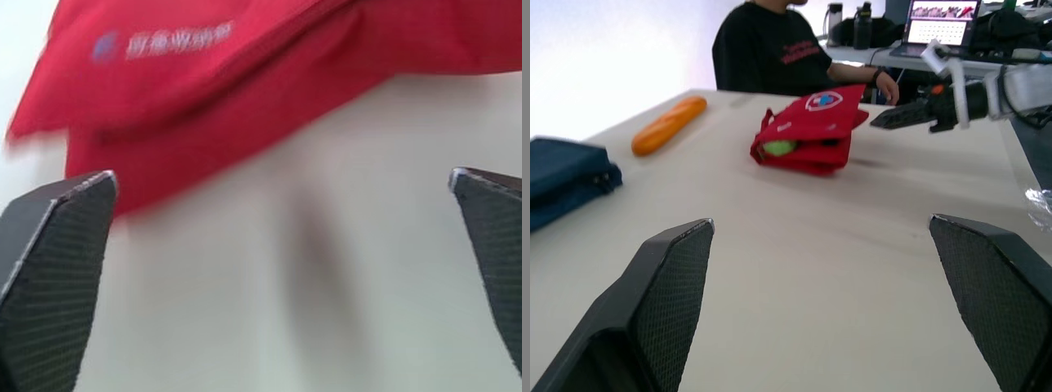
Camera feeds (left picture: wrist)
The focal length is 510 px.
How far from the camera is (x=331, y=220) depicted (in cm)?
16.9

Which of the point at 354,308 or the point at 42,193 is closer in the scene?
the point at 42,193

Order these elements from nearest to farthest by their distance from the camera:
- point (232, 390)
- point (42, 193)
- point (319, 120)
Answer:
point (42, 193) → point (232, 390) → point (319, 120)

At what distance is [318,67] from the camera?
0.520ft

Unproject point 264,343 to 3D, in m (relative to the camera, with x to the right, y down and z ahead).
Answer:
(0.001, 0.042, 0.151)

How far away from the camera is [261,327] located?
15.4cm

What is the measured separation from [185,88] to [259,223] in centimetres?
5.5

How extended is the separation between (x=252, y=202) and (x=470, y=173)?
0.092m

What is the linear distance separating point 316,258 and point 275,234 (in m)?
0.016

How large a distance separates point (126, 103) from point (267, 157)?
61 millimetres

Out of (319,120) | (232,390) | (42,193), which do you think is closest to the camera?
(42,193)

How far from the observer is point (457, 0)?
0.146 metres

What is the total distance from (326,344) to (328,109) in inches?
3.36

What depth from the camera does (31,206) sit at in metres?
0.072

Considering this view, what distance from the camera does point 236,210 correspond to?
179mm

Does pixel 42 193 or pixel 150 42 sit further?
pixel 150 42

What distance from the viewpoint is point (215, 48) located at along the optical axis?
147 millimetres

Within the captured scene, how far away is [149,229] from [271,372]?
0.221 feet

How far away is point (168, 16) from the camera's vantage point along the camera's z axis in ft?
0.534

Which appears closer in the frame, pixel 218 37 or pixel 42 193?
pixel 42 193

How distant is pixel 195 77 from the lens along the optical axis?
0.143m

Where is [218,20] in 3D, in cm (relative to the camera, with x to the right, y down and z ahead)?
(-1.4, -5.5, 15.5)

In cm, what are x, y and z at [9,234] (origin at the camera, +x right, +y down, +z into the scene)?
(-3.4, 0.5, 6.6)
